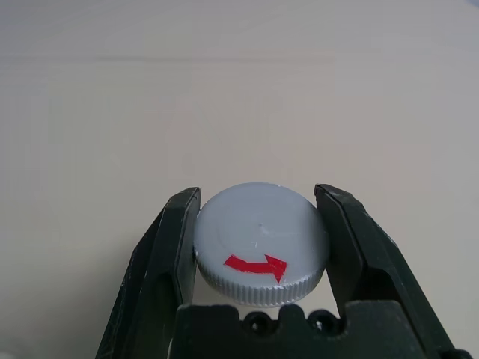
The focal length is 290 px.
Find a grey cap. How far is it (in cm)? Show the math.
Location: (260, 244)
Edge pixels: (194, 244), (328, 244)
Size in pixels = 328 - 194 = 134 px
Physical size: about 4.8 cm
Distance = focal length * physical size / size in pixels = 290 * 4.8 / 134 = 10.4 cm
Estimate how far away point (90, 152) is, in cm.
26.6
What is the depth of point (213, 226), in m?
0.11
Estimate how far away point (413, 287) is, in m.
0.07
